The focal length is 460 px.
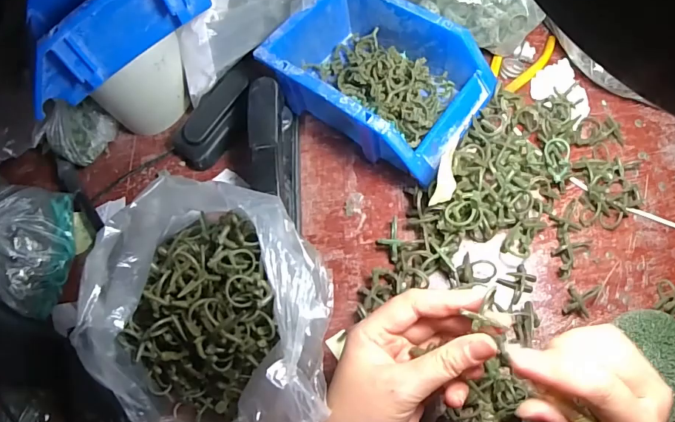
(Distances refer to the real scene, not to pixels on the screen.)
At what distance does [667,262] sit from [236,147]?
413mm

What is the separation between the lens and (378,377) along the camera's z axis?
246 millimetres

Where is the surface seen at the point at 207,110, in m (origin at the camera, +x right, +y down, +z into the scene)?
(-0.125, -0.089, 0.409)

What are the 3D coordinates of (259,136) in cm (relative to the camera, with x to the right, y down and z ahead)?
(-6.5, -5.9, 36.6)

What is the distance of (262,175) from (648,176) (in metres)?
0.349

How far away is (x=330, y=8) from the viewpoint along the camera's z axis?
397 millimetres

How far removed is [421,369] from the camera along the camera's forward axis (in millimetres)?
240

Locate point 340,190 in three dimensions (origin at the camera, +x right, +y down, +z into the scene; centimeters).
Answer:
(0.3, -1.8, 39.9)

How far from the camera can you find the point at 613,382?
17.9 cm

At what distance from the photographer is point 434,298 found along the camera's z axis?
0.869ft

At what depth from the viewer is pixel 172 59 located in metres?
0.399

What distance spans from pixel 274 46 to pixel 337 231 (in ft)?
0.542

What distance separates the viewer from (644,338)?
29.1cm

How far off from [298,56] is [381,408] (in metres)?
0.313

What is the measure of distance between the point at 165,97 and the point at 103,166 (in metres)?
0.106

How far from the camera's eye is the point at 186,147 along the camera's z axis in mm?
413

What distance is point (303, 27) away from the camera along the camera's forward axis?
1.265 feet
